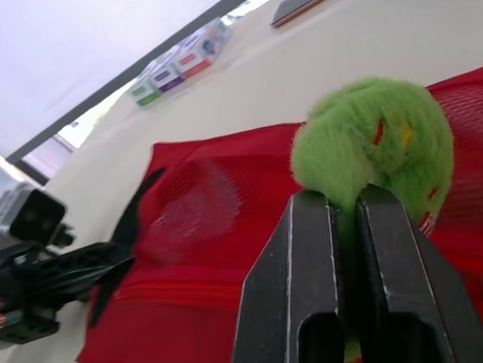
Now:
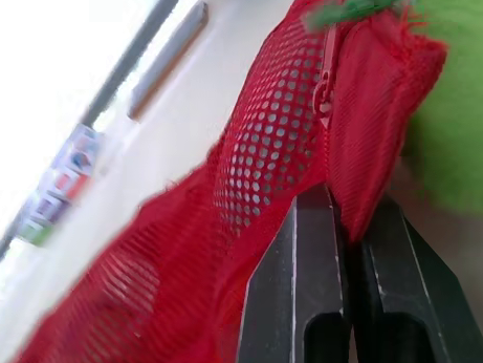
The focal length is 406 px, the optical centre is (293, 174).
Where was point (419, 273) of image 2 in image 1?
on the gripper
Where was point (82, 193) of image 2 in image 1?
[198, 77]
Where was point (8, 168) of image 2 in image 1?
[128, 31]
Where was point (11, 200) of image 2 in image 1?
[118, 60]
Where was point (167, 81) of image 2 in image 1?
[324, 5]
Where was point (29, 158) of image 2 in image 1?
[149, 29]
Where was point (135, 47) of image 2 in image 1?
out of view
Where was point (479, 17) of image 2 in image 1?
out of view
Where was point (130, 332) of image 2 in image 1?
hidden
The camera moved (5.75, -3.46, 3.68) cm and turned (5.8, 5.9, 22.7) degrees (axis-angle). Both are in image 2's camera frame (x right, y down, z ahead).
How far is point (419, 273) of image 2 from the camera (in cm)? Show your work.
Match in image 1: it moves with the camera, so can't triangulate
Depth by eye ≈ 6.4 cm
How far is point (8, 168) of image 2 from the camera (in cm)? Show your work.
Match in image 1: (128, 31)
Lens distortion: too large to triangulate
Depth by eye ≈ 82.1 cm
